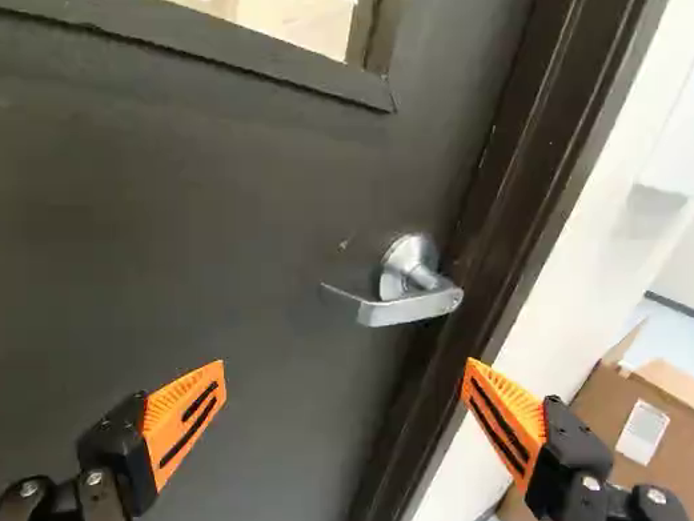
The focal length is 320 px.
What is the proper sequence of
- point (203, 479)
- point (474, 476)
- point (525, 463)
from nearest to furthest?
point (525, 463), point (203, 479), point (474, 476)

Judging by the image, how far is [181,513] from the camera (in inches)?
12.40

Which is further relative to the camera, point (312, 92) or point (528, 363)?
point (528, 363)

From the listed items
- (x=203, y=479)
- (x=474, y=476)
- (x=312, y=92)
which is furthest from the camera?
(x=474, y=476)

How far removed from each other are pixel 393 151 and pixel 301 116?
0.311 ft

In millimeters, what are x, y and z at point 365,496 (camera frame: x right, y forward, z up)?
(34, 536, -433)

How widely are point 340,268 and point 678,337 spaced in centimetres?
406.3

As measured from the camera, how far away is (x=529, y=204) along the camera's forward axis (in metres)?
0.328

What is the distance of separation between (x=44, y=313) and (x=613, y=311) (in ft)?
2.963

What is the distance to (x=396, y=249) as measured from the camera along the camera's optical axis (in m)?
0.342

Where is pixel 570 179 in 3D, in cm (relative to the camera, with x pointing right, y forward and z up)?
(20.5, 30.6, 7.4)

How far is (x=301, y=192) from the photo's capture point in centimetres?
26.6

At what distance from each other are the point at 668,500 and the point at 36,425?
359mm

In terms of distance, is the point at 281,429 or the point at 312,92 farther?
the point at 281,429

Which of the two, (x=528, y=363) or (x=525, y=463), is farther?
(x=528, y=363)

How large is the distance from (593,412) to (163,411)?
3.532ft

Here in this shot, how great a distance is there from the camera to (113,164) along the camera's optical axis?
0.631 feet

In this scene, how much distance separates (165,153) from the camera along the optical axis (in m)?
0.205

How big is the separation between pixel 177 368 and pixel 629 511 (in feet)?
0.949

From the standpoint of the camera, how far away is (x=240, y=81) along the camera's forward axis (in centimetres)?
21.5

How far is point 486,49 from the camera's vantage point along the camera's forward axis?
12.48 inches

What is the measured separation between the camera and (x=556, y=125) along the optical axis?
1.031 feet

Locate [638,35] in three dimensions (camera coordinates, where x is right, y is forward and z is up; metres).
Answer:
(0.237, 0.277, 0.182)
